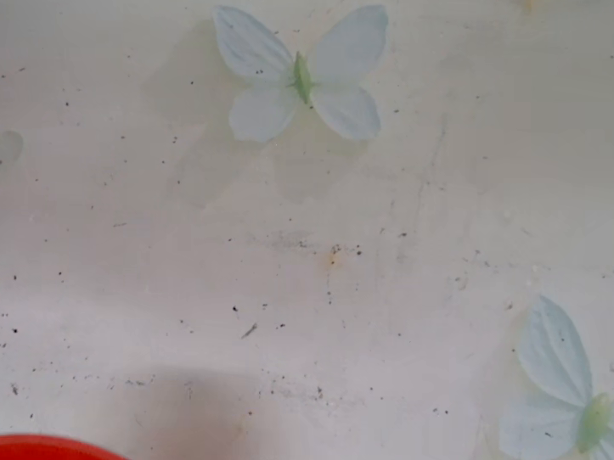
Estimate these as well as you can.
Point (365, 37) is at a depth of 36.6 centimeters.
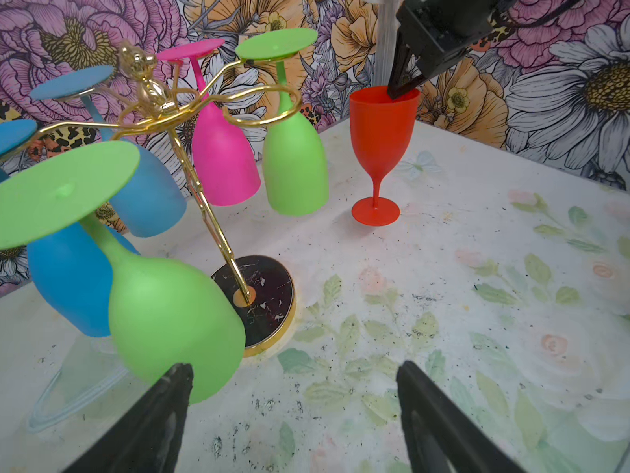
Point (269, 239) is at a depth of 50.5 centimeters.
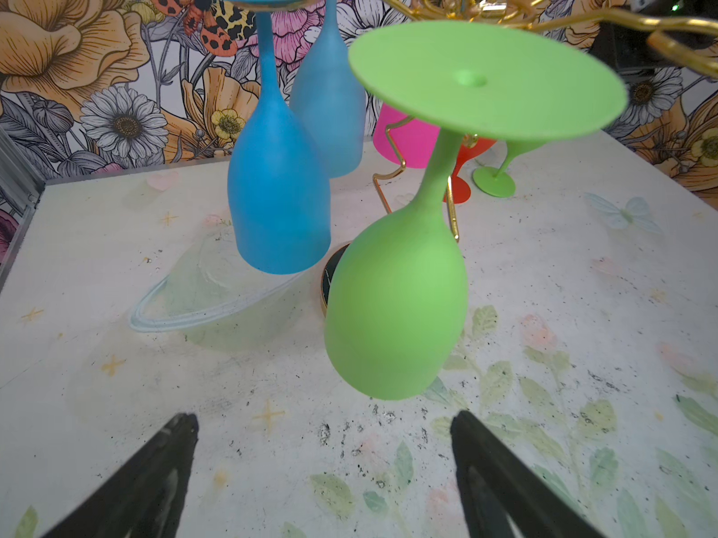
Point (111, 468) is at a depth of 26.2 centimeters.
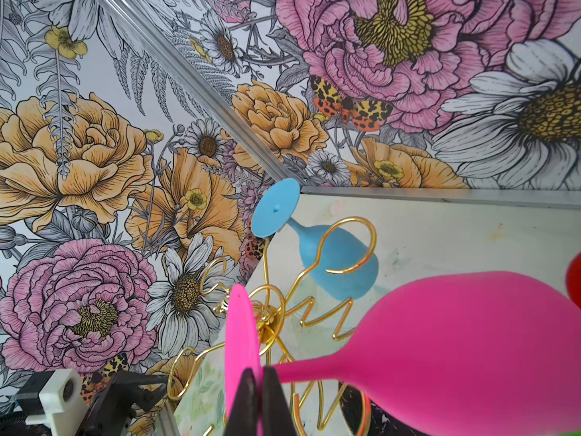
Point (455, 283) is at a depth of 14.8 centimeters.
